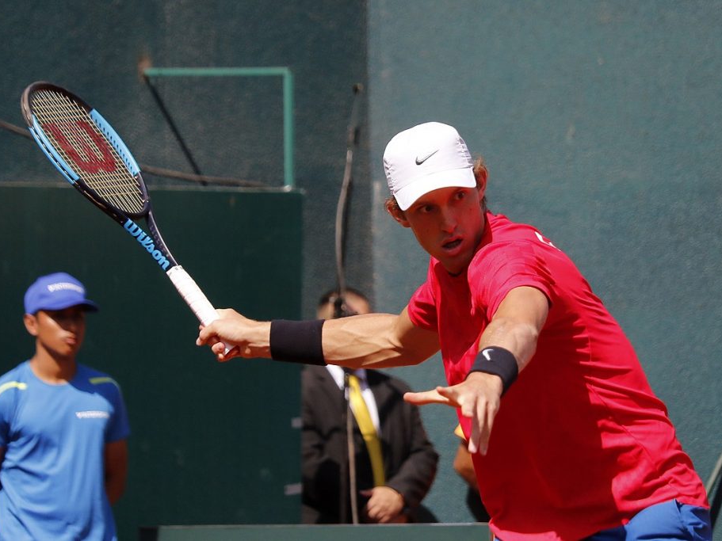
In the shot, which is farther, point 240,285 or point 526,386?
point 240,285

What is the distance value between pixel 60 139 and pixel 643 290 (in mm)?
5329

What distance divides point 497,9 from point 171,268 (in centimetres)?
592

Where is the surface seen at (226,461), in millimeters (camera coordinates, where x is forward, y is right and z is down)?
(12097, -730, 1035)

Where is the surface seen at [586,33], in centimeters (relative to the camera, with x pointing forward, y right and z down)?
(1295, 131, -137)

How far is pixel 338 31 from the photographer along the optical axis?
1367 cm

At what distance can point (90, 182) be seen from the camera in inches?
319

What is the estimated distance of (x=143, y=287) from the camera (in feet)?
39.3

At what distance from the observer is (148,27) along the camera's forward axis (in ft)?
43.7

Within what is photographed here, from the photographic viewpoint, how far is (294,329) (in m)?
6.87

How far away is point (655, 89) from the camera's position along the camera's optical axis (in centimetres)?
1282

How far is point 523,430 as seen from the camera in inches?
220

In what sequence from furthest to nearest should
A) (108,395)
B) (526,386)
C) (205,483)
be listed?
(205,483) > (108,395) > (526,386)

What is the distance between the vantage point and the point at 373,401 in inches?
450

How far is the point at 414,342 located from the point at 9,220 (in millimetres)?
5201

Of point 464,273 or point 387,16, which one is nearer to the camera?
point 464,273

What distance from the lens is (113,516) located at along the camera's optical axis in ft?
37.0

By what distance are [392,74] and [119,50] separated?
162cm

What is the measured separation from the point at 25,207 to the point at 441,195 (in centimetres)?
632

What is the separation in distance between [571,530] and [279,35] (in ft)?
27.3

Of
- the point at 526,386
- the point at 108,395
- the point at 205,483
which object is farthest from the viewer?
the point at 205,483

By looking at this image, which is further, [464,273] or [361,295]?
[361,295]

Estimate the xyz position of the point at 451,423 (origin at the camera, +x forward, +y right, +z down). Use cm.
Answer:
(1282, 52, 88)
